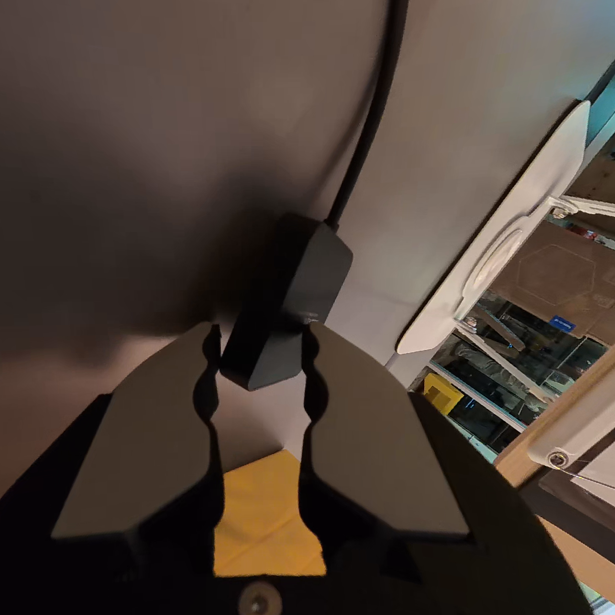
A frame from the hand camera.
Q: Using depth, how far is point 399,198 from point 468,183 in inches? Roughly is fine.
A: 3
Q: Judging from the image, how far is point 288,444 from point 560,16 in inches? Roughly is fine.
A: 12
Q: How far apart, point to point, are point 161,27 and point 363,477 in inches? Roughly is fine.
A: 4
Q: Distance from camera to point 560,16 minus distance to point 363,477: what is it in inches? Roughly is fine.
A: 5
